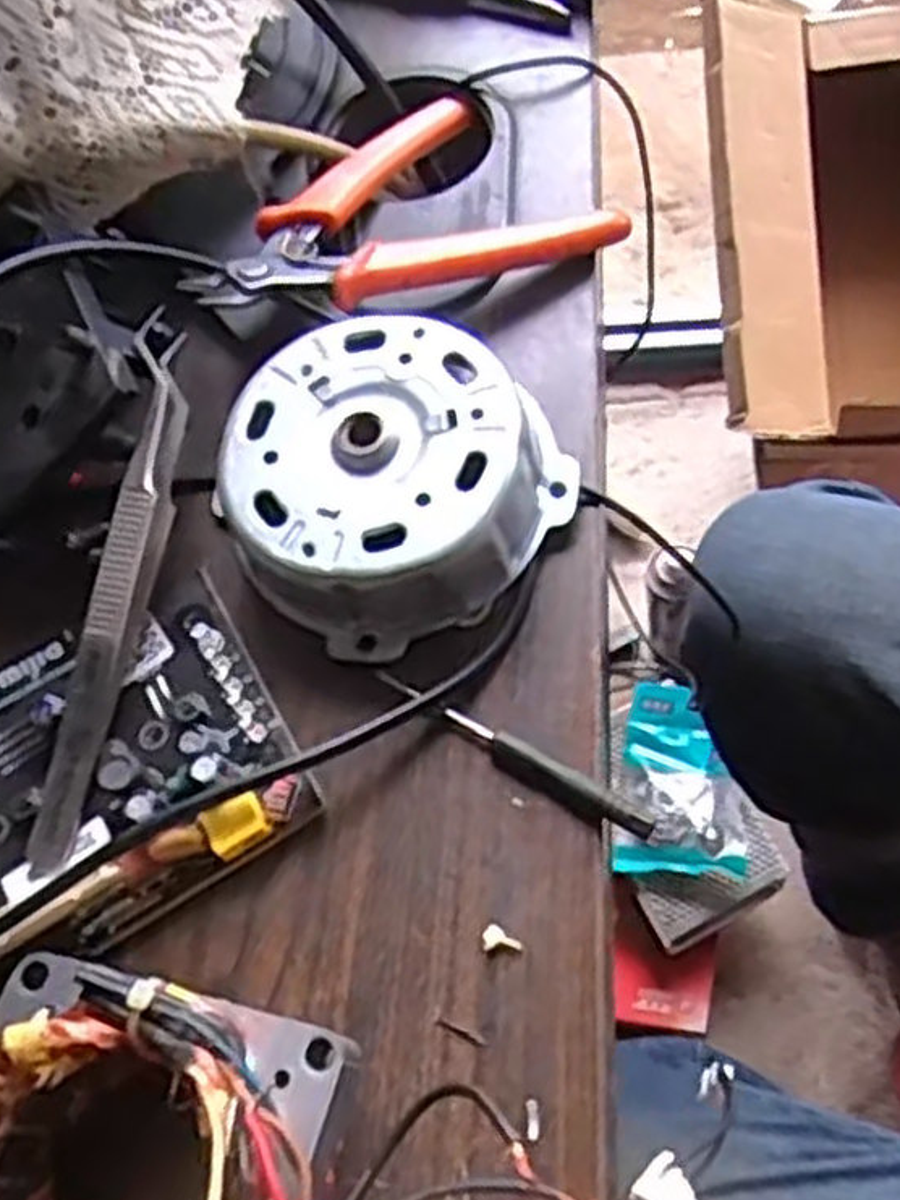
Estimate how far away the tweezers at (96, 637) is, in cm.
29.0
